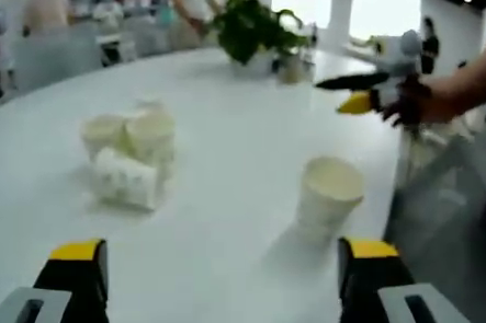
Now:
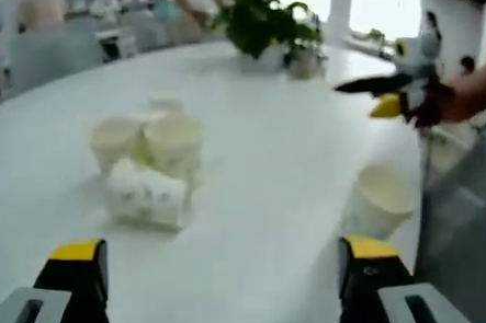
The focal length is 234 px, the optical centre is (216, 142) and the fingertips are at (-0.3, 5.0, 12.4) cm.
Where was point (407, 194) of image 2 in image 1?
[356, 181]
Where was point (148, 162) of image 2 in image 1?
[130, 153]
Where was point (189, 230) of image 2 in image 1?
[160, 212]
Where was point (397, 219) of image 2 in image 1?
[347, 206]
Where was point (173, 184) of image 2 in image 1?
[146, 170]
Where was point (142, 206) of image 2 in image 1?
[118, 188]
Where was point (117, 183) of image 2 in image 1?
[100, 168]
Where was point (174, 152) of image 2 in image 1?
[150, 143]
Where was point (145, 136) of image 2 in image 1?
[126, 130]
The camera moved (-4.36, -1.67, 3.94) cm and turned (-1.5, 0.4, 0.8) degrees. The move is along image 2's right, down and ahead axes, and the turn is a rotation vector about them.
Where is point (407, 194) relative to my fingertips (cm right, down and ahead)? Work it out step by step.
Match in image 1: (356, 181)
Lens distortion: too large to triangulate
Depth by eye ≈ 17.3 cm
Right of the camera ≈ 19.2 cm
Down from the camera ≈ 5.2 cm
Offset = (right, down, depth) − fingertips = (19.2, 5.2, 17.3) − (-0.3, 5.0, 12.4) = (19.5, 0.2, 4.9) cm
Would the fingertips close on that exact spot? no
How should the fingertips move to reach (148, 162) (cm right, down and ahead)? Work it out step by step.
Match in image 1: (130, 153)
Lens distortion: too large to triangulate
Depth by eye ≈ 27.4 cm
Right of the camera ≈ -8.2 cm
Down from the camera ≈ 2.4 cm
Offset = (right, down, depth) − fingertips = (-8.2, 2.4, 27.4) − (-0.3, 5.0, 12.4) = (-7.9, -2.6, 15.0) cm
Would the fingertips close on that exact spot? no
